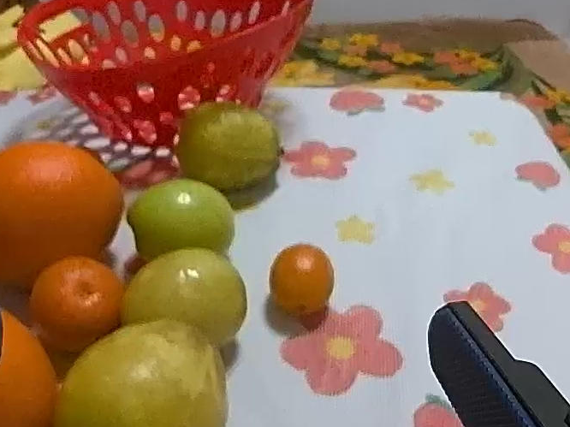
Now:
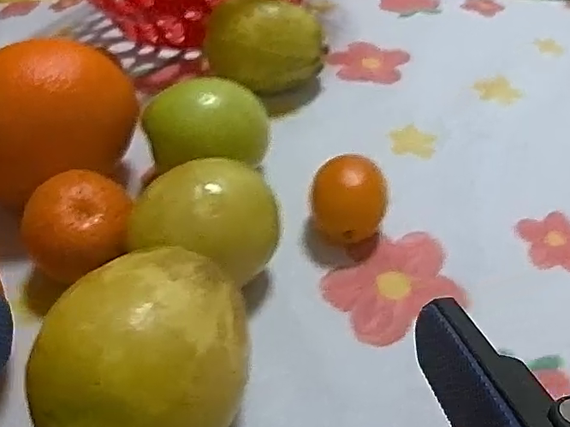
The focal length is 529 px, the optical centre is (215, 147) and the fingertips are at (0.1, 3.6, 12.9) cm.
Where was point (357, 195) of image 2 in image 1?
[308, 277]
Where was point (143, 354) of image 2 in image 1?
[152, 398]
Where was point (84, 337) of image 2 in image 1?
[106, 386]
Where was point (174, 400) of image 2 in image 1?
out of view
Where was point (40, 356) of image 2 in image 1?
[69, 402]
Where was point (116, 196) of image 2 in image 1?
[111, 279]
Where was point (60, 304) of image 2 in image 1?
[80, 365]
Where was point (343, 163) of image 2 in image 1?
[297, 250]
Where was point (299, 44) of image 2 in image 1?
[259, 148]
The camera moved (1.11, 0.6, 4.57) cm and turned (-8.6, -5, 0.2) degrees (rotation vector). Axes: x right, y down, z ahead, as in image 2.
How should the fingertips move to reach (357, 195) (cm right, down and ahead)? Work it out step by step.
Same point in image 1: (308, 277)
Lens distortion: small
Corrected for the turn = (308, 277) rotated by (8.6, 5, -0.2) degrees = (354, 196)
Disparity in x = 354 - 357 = -3 px, too small to triangulate
Depth by eye ~ 19.2 cm
Right of the camera ~ 5.3 cm
Down from the camera ~ 1.8 cm
Offset = (right, down, depth) - fingertips = (5.3, 1.8, 19.2) - (0.1, 3.6, 12.9) = (5.2, -1.8, 6.3) cm
Is that point where the fingertips would close? no
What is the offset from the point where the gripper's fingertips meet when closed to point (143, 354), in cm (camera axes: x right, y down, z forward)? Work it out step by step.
Same point in image 1: (152, 398)
Lens distortion: noticeable, but triangulation still works here
Corrected for the turn = (152, 398) rotated by (8.6, 5, -0.2) degrees = (201, 305)
Disparity in x = 201 - 143 = 58 px
Pixels from centre = 201 - 215 = -14 px
Depth = (focal length * move right - pixels from centre * move ahead) / disparity = (529 * 1.11 - (-14) * 4.57) / 58 = (587.19 - (-63.98)) / 58 = 651.17 / 58 = 11.2 cm
Right of the camera ~ -1.6 cm
Down from the camera ~ 4.7 cm
Offset = (right, down, depth) - fingertips = (-1.6, 4.7, 11.2) - (0.1, 3.6, 12.9) = (-1.7, 1.1, -1.7) cm
Is that point where the fingertips would close? yes
